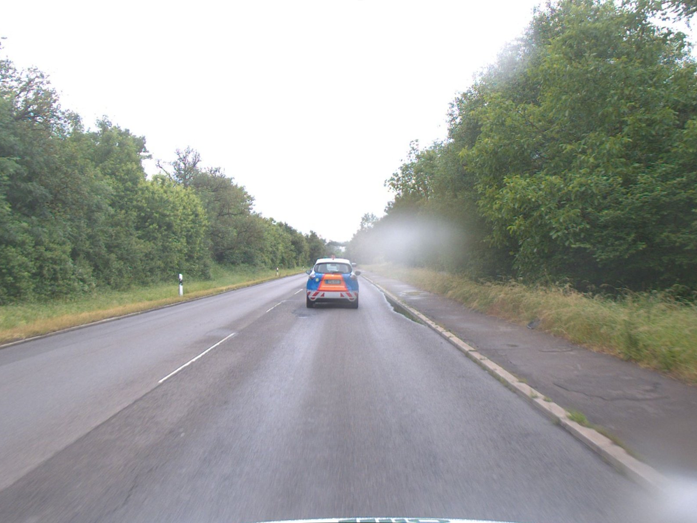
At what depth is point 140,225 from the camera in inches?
1648

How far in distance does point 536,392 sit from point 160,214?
36.9 m

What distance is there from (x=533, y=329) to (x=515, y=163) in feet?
23.8

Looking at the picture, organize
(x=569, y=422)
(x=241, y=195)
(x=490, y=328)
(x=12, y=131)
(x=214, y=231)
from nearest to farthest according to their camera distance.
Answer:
1. (x=569, y=422)
2. (x=490, y=328)
3. (x=12, y=131)
4. (x=214, y=231)
5. (x=241, y=195)

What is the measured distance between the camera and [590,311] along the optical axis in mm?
11719

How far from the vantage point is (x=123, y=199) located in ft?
140

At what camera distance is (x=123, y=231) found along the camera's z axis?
35.2 meters

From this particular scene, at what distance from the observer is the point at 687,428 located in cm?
598

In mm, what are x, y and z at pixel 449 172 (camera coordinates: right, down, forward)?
(3821, -3203, 26426)

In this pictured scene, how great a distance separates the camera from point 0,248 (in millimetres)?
23151

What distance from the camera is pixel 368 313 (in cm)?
2017

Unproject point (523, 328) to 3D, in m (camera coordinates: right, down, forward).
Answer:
(3.59, 1.32, 14.38)

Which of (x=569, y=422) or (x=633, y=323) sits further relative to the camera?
(x=633, y=323)

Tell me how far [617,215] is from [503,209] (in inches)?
170

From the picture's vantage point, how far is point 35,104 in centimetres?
2523

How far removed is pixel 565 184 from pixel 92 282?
20.5 m

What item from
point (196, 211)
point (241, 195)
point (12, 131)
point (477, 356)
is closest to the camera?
point (477, 356)

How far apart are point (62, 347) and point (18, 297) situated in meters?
11.5

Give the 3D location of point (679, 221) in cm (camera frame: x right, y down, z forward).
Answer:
(742, -86, 1568)

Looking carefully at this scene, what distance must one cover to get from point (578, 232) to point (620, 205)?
1085 millimetres

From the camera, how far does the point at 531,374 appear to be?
903cm

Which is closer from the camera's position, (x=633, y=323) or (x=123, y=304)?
(x=633, y=323)

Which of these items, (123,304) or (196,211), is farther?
(196,211)
